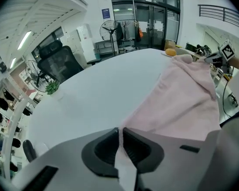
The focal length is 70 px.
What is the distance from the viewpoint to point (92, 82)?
275 mm

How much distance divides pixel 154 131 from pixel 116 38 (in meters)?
3.404

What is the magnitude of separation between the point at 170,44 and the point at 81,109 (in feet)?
13.975

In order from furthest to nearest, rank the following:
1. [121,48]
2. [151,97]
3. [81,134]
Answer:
[121,48]
[151,97]
[81,134]

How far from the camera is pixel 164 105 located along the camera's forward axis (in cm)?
15.4

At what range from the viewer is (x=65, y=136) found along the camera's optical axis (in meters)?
0.134

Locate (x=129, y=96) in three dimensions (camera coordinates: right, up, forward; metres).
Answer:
(0.031, -0.004, 0.201)

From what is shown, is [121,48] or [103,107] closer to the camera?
[103,107]

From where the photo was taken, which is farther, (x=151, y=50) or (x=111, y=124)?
(x=151, y=50)

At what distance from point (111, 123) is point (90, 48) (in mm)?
3193

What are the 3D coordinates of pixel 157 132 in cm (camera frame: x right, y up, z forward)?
(8.6, -8.5, 12.7)

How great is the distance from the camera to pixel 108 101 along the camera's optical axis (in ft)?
0.648

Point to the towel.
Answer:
(184, 103)

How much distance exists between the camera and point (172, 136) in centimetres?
11.7

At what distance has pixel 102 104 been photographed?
0.635 feet

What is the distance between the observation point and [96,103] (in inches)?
7.91

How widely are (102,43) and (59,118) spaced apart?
11.041 ft

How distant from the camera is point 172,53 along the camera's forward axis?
0.381 meters
